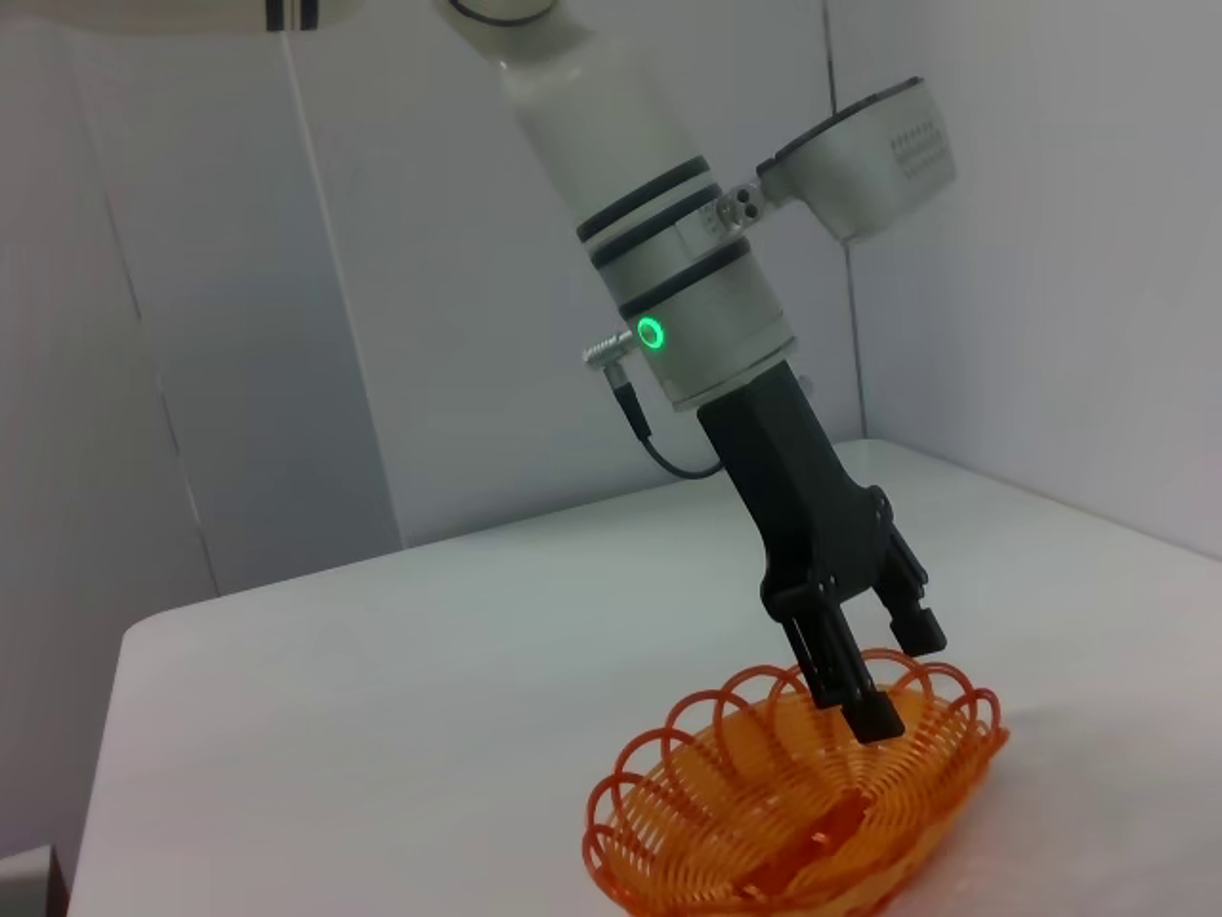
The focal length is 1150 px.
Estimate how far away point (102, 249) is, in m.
0.975
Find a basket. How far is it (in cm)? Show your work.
Position in the image: (760, 812)
Endpoints: (600, 783), (978, 783)
Size in pixels = 978 - 600 = 378 px
True size ≈ 14.3 cm
Distance from the camera = focal length × true size / size in pixels = 1150 × 14.3 / 378 = 43.5 cm
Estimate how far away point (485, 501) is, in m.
0.919
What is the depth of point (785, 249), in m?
0.939
